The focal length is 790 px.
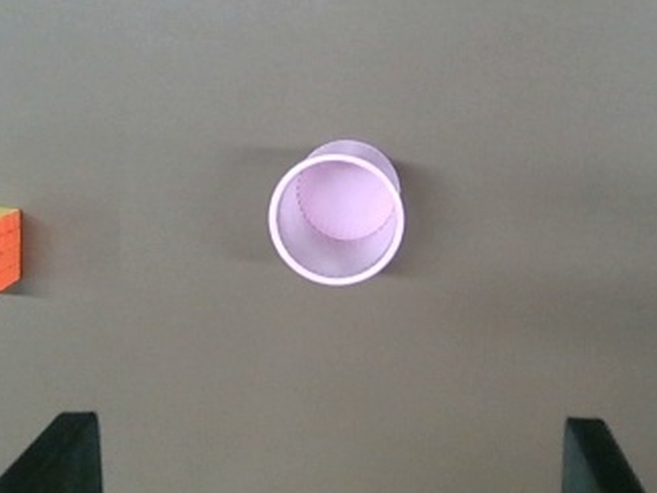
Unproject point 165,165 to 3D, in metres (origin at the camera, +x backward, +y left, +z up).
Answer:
(-0.628, 0.128, 0.065)

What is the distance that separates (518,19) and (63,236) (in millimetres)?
399

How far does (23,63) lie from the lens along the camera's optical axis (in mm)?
619

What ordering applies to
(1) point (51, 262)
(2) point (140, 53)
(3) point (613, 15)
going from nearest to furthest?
(3) point (613, 15) < (2) point (140, 53) < (1) point (51, 262)

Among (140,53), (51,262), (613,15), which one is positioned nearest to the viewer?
(613,15)

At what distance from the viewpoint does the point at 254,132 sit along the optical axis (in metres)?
0.614

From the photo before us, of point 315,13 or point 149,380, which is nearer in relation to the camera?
point 315,13

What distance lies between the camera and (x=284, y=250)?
53.6 cm

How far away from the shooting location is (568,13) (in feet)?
1.851

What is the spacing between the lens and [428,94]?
1.939 feet

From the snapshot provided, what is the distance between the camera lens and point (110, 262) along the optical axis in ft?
2.147

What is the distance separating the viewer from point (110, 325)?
26.32 inches

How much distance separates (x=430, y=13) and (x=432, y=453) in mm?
358

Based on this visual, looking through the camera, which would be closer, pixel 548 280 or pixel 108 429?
pixel 548 280

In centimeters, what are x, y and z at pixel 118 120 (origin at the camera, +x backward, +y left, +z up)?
(-62.3, 16.4, 10.0)

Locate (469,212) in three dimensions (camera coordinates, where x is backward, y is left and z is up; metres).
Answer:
(-0.611, -0.111, 0.028)

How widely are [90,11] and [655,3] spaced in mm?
430

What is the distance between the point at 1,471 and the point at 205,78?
387 mm

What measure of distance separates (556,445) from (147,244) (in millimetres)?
373

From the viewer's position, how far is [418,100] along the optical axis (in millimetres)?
593

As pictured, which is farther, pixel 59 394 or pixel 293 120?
pixel 59 394

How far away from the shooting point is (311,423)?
2.204 ft

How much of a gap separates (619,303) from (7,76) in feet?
1.693
